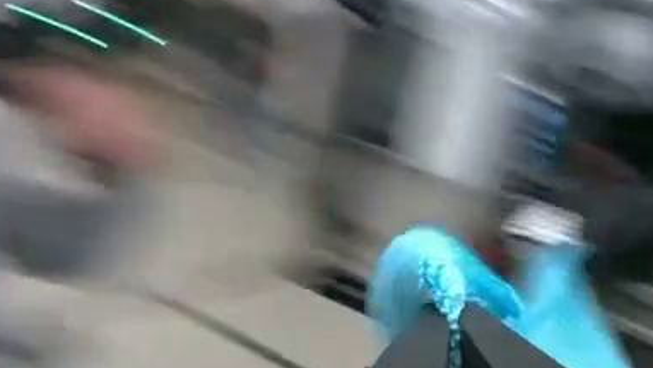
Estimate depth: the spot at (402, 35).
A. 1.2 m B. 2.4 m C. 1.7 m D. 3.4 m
D.
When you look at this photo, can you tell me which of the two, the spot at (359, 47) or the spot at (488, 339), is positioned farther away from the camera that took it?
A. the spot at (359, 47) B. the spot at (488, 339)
A.
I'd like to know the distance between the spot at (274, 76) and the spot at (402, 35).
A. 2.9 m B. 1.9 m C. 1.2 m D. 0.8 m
D.
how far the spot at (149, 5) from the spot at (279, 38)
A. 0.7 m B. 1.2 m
A.
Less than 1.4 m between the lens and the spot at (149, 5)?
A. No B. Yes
A.
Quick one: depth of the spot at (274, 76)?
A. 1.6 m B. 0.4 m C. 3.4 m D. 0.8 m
C.
